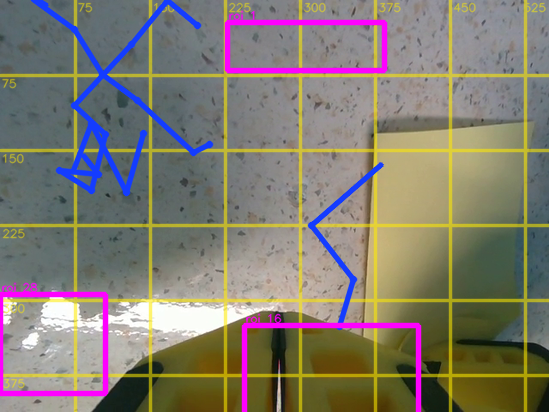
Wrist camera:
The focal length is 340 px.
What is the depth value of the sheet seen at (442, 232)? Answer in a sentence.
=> Along the camera's viewing axis, the sheet seen at (442, 232) is 152 millimetres out.
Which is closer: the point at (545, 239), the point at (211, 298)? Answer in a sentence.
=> Between the point at (545, 239) and the point at (211, 298), the one closer to the camera is the point at (211, 298).
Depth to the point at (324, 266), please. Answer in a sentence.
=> In camera coordinates, the point at (324, 266) has a depth of 132 millimetres.
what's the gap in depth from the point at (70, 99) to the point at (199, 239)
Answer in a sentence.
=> With the point at (70, 99) set to zero depth, the point at (199, 239) sits at 22 millimetres.
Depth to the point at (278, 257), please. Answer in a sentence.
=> The point at (278, 257) is at a depth of 124 millimetres.
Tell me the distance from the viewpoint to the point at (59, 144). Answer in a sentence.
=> Seen from the camera, the point at (59, 144) lies at a depth of 90 millimetres.
